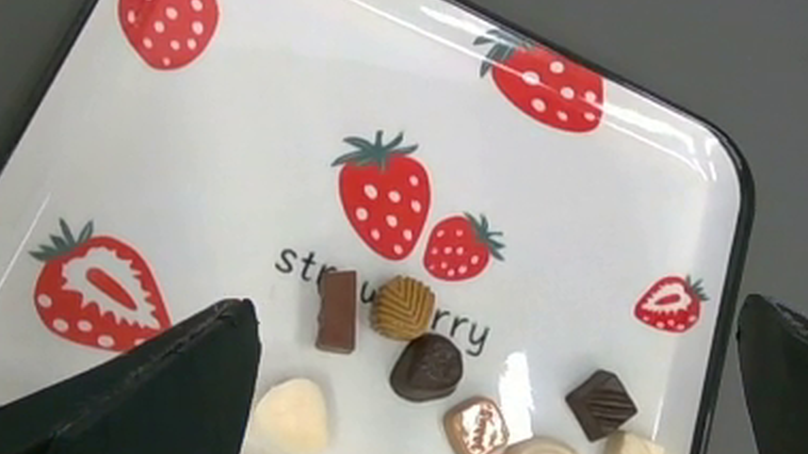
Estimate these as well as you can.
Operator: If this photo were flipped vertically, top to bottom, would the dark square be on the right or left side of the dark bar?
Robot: right
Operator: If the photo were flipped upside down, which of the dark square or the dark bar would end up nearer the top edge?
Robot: the dark square
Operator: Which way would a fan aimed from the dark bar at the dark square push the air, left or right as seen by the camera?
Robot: right
